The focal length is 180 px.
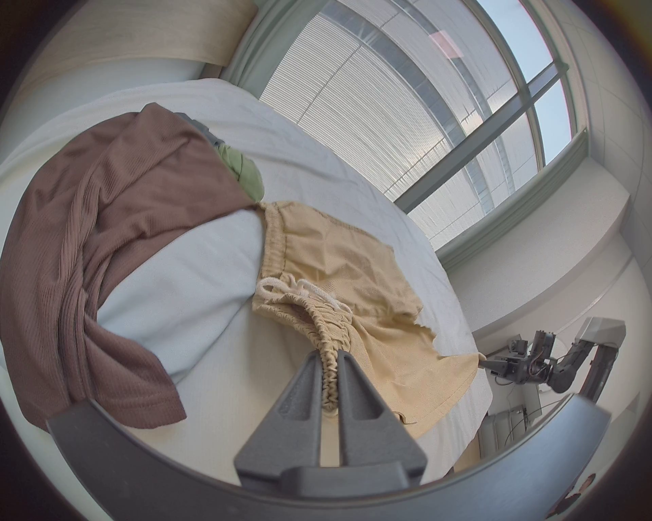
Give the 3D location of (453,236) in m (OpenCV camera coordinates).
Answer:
(1.362, -0.262, 1.624)

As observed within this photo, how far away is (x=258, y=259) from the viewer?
20.8 centimetres

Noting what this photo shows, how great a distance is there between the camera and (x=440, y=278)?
936mm

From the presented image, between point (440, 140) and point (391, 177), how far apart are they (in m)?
0.505

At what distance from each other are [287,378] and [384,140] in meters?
1.395

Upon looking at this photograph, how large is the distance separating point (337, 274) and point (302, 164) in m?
0.386

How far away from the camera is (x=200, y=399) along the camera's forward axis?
0.352 ft

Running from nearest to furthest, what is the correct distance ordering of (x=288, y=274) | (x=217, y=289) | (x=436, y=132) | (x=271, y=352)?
(x=217, y=289) < (x=271, y=352) < (x=288, y=274) < (x=436, y=132)

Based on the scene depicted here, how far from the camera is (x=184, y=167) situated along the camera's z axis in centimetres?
17.0

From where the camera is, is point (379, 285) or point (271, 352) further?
point (379, 285)

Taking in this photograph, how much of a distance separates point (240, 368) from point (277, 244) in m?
0.150

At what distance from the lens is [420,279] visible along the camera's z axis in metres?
0.644

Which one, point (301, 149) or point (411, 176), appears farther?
point (411, 176)

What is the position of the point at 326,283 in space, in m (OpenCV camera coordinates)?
(0.001, 0.035, 0.270)

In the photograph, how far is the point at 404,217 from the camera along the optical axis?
48.42 inches

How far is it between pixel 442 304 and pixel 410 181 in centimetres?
106.8

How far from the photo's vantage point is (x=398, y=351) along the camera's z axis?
0.276 meters

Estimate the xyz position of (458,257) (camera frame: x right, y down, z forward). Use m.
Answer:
(1.442, -0.038, 1.642)

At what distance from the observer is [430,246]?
134.0 cm

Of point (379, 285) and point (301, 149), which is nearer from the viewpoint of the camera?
point (379, 285)

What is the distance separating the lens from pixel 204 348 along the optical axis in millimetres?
131

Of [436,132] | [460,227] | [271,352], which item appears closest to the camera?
[271,352]

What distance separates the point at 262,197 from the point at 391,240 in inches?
19.91
